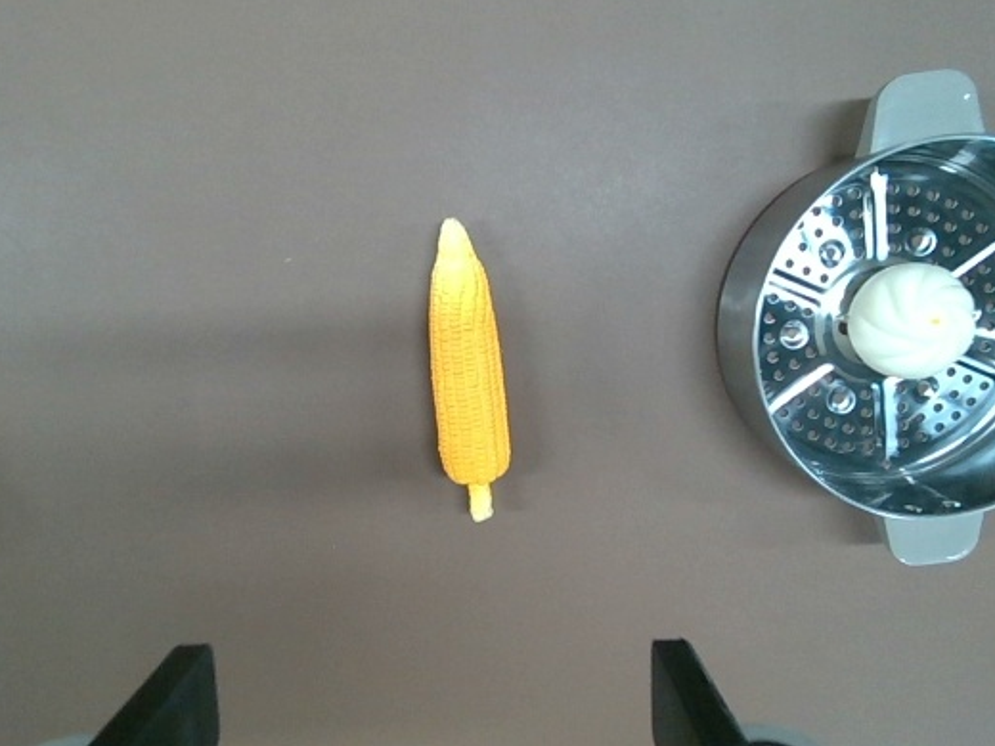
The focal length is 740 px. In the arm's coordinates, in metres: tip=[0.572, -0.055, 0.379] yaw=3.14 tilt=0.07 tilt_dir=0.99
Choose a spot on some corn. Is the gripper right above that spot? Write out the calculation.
Corn: pixel (465, 351)
Going straight down, the gripper lands at: (481, 387)
Gap right in the image ≈ -0.010 m
Gap up in the image ≈ 0.024 m
Image right, in the arm's axes = (cos(yaw), sin(yaw)) = (cos(3.14), sin(3.14)) = (-1.000, 0.002)
Image up, in the arm's axes = (-sin(yaw), cos(yaw)) = (-0.002, -1.000)
Move = gap right · image right + gap up · image up = -0.010 · (-1.000, 0.002) + 0.024 · (-0.002, -1.000) = (0.010, -0.024) m
New position = tip + move = (0.572, -0.055) + (0.010, -0.024) = (0.582, -0.079) m
Distance to move = √(0.010² + (-0.024)²) = 0.026 m
Lined up (within 0.02 m)? 0.026 ≥ 0.02, so no
